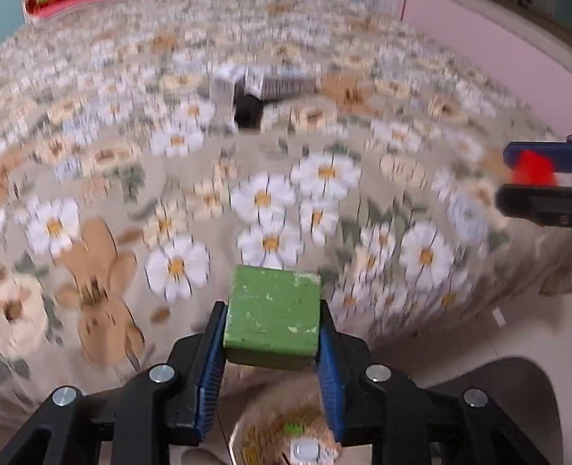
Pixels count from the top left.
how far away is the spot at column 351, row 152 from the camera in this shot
The camera is 415 millimeters from the spot at column 351, row 152.
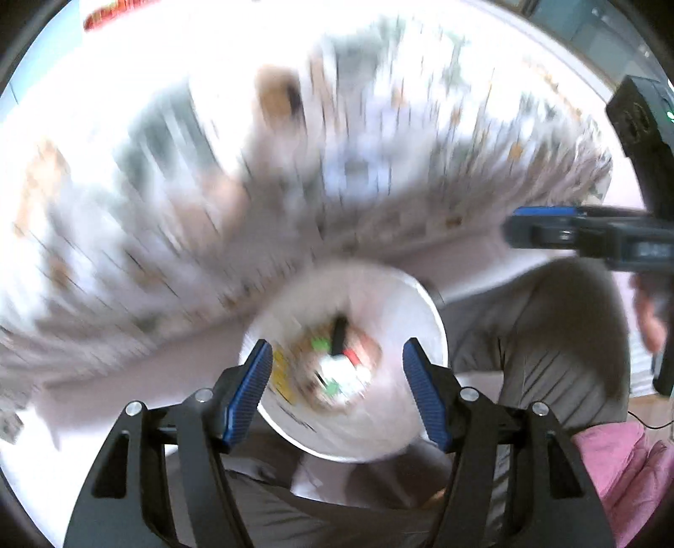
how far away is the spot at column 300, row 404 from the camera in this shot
The camera is 430 millimeters from the spot at column 300, row 404.
